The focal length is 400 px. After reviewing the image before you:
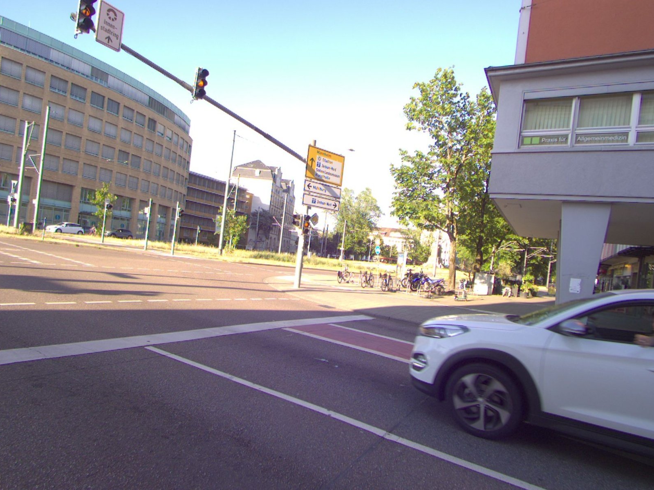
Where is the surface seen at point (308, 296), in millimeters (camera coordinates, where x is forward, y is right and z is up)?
(15289, -702, -1891)

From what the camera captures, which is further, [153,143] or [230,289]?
[153,143]

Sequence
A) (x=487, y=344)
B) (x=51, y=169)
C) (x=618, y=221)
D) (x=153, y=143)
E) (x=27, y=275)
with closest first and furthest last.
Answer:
(x=487, y=344), (x=27, y=275), (x=618, y=221), (x=51, y=169), (x=153, y=143)

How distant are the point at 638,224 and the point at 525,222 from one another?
417 centimetres

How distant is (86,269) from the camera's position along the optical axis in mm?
13109

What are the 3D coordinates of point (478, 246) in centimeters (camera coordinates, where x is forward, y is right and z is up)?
(3516, 1302, -16)

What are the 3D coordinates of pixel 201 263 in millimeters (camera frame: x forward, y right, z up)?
(24227, -7613, -1094)

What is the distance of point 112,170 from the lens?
64457 millimetres

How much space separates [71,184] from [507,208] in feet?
205

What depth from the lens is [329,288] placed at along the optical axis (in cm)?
2030

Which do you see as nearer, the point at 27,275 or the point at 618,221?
the point at 27,275

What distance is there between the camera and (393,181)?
28032 millimetres

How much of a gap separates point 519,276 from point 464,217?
10346mm

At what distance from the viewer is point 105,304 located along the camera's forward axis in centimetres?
785

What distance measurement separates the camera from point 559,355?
3.74 m

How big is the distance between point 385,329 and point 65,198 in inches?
2506

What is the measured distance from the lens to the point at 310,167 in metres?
17.2

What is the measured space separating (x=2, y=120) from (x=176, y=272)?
173 feet

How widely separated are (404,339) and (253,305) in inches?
162

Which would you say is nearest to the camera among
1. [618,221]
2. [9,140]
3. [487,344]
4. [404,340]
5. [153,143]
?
[487,344]

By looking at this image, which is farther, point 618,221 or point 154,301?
point 618,221

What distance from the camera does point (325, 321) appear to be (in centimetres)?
984

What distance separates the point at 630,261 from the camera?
2860cm
